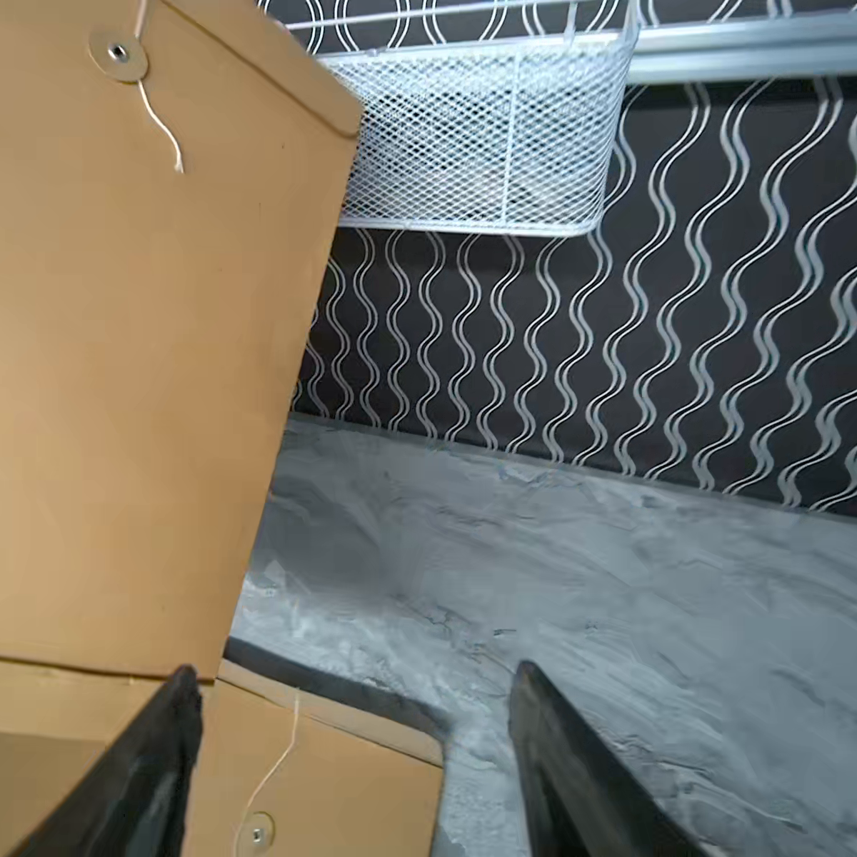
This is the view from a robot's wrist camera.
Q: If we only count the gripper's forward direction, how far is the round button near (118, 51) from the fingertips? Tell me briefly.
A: Close to 17.7 centimeters.
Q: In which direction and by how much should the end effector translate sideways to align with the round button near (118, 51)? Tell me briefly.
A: Roughly 10.1 centimeters left for the round button near (118, 51).
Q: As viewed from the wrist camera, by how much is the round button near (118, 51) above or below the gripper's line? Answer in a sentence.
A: That's 12.7 centimeters up, gripper frame.
